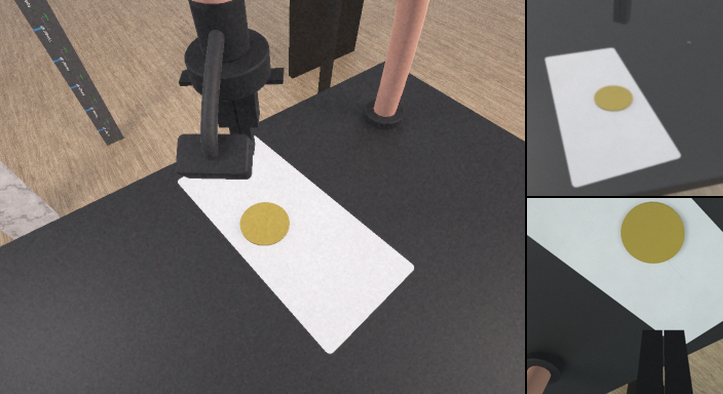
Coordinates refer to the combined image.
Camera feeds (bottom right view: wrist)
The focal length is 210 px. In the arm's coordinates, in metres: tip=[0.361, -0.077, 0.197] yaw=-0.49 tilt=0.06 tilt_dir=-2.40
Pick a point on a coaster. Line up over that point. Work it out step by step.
Coaster: at (652, 232)
Going straight down, the gripper lands at: (664, 236)
Gap right in the picture ≈ -0.017 m
Gap up in the picture ≈ 0.004 m
Picture right, in the arm's axes = (cos(yaw), sin(yaw)) = (cos(-0.49), sin(-0.49)) = (0.882, -0.471)
Picture up, in the arm's axes = (-sin(yaw), cos(yaw)) = (0.471, 0.882)
Move = gap right × picture right + gap up × picture up = -0.017 × (0.882, -0.471) + 0.004 × (0.471, 0.882) = (-0.013, 0.012) m
Goal = tip + move = (0.361, -0.077) + (-0.013, 0.012) = (0.348, -0.065) m
Distance to move = √((-0.013)² + 0.012²) = 0.018 m
Lined up to begin with (within 0.02 m)? 0.018 < 0.02, so yes
